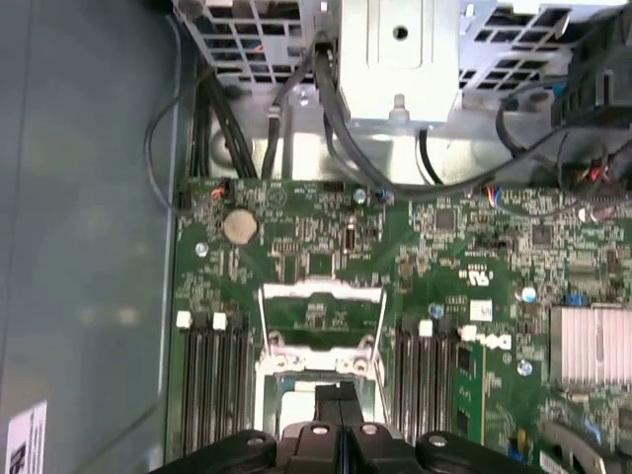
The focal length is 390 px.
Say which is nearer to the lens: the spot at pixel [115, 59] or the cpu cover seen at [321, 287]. spot at pixel [115, 59]
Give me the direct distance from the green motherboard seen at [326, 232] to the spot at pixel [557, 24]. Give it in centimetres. 15.1
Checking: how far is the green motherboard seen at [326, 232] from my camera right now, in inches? 9.3
